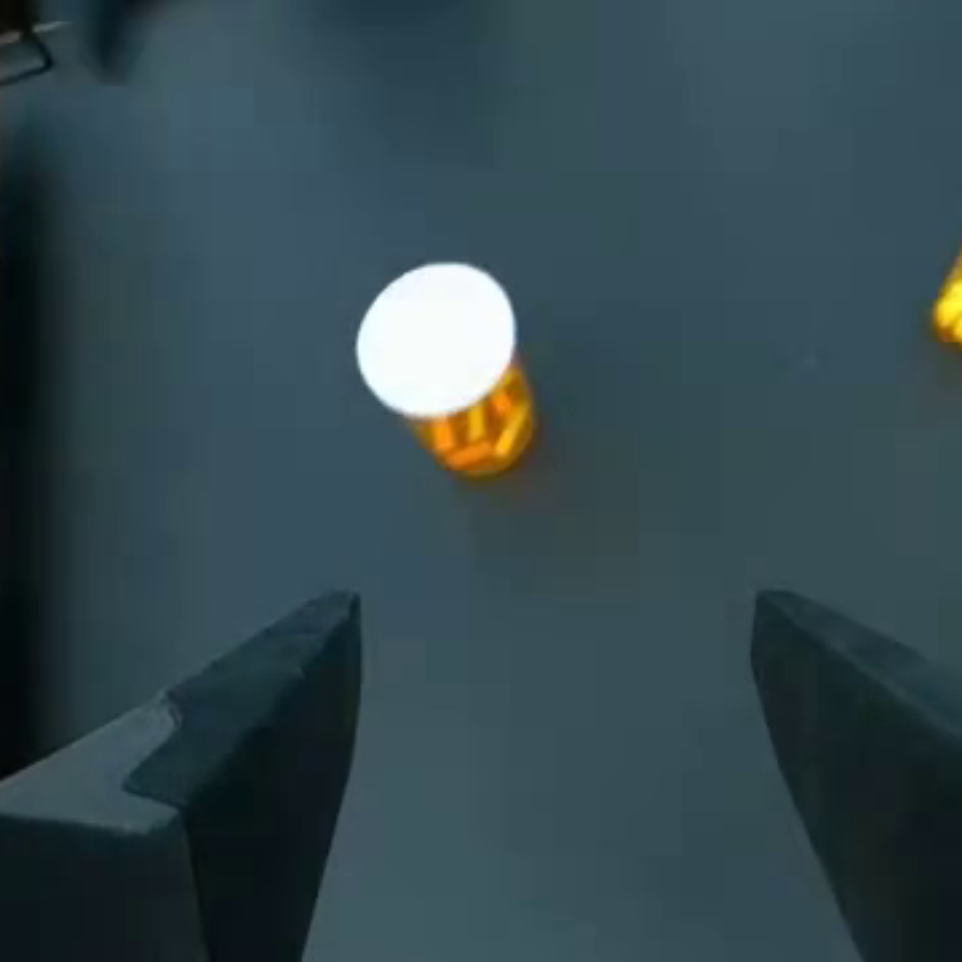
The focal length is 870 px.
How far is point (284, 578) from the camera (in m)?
0.306
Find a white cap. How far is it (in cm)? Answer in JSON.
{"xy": [434, 346], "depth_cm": 24.7}
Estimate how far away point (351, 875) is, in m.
0.269
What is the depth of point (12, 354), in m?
0.365
